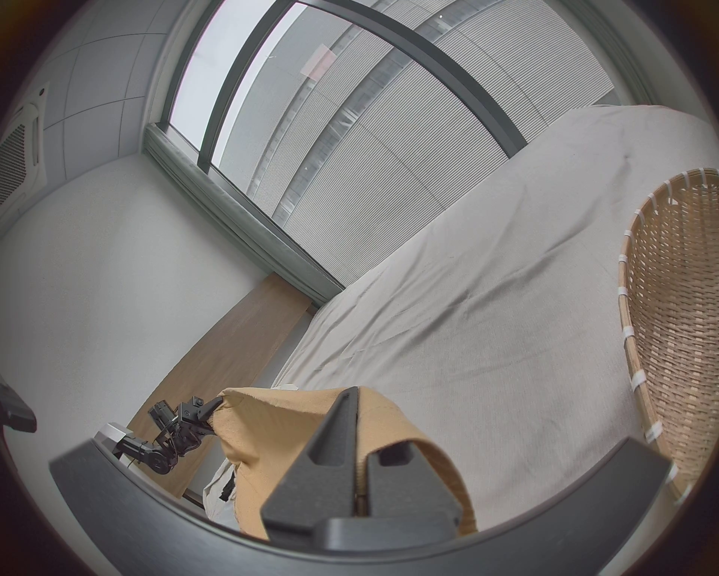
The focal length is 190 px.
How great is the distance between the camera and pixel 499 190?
513 mm

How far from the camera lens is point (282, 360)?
113.1 cm

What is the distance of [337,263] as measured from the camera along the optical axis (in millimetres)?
1381

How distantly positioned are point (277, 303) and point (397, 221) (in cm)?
96.9

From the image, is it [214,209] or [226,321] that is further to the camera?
[214,209]

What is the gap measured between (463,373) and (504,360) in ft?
0.19

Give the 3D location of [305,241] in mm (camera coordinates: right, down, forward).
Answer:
(-385, -346, 1370)

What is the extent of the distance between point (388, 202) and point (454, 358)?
0.99 meters

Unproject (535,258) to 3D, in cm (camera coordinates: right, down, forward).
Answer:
(28.9, -4.9, 24.7)

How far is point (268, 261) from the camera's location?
4.393 ft

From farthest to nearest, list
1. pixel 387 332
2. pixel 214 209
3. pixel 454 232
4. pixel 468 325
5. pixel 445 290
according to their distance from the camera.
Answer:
pixel 214 209 > pixel 454 232 > pixel 387 332 > pixel 445 290 > pixel 468 325

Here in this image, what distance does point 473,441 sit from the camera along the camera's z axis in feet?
0.51

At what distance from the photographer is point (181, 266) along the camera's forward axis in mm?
1016

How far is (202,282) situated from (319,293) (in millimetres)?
831

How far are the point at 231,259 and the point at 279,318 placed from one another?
593 mm

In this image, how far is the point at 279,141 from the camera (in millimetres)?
1007

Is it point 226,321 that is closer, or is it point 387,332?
point 387,332

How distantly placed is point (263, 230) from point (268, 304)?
1.693 ft

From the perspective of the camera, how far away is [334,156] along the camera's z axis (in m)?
0.99

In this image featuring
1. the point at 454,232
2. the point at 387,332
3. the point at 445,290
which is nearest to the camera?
the point at 445,290

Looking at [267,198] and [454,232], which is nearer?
[454,232]

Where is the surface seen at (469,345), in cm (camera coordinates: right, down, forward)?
(16.4, 8.4, 25.8)

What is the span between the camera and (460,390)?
218 mm
